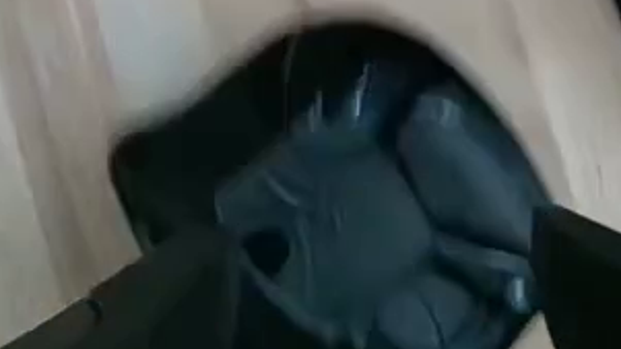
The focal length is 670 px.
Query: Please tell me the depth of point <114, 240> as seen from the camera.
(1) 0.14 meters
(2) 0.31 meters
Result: 1
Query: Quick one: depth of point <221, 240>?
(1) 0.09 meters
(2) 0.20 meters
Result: 1
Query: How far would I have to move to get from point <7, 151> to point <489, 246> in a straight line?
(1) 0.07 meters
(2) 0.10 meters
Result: 2
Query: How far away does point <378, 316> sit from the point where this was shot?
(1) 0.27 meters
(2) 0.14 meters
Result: 2
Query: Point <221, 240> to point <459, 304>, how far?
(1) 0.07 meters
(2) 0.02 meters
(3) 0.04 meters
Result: 1
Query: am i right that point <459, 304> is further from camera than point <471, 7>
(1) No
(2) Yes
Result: 1
